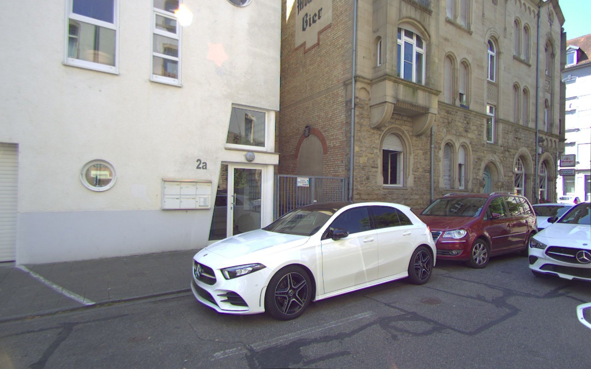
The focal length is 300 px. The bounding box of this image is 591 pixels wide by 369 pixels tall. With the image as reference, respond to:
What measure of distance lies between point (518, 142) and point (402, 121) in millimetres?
10479

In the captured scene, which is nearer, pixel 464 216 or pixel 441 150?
pixel 464 216

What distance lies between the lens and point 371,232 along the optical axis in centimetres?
467

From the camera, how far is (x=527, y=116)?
1863 centimetres

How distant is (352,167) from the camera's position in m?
10.7

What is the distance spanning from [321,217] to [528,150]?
66.2 feet

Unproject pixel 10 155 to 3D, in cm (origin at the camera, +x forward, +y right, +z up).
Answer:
(607, -575, 60)

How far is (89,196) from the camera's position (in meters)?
6.52

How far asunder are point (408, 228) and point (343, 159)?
610 cm

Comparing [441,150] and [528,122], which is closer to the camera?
[441,150]

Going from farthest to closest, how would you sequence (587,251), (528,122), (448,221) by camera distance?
(528,122) > (448,221) > (587,251)

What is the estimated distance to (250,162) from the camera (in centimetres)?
869

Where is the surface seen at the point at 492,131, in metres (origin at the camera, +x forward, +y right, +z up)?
(16.56, 10.61, 2.91)

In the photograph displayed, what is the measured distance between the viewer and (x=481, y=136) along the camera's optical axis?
15653mm

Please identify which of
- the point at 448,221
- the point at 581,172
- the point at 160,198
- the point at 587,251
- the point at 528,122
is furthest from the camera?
the point at 581,172

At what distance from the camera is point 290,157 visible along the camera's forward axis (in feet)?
46.7

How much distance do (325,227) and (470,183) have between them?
13565 millimetres

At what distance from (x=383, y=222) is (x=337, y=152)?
6716mm

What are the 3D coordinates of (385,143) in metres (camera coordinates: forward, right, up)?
(11.98, 3.48, 1.65)

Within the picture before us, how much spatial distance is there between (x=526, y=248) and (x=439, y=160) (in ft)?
28.7

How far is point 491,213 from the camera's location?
22.3ft

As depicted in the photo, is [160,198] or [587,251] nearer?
[587,251]

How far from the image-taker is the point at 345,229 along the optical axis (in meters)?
5.16
